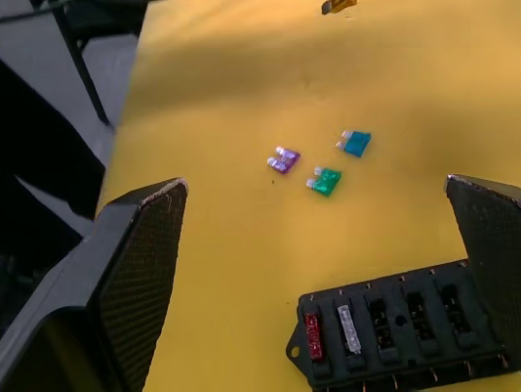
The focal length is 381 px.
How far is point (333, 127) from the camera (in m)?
0.266
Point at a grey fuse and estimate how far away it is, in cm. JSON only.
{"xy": [349, 328], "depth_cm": 16.1}
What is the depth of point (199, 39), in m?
0.364
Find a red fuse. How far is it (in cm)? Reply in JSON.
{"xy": [312, 336], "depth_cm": 16.2}
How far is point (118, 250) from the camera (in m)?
0.064
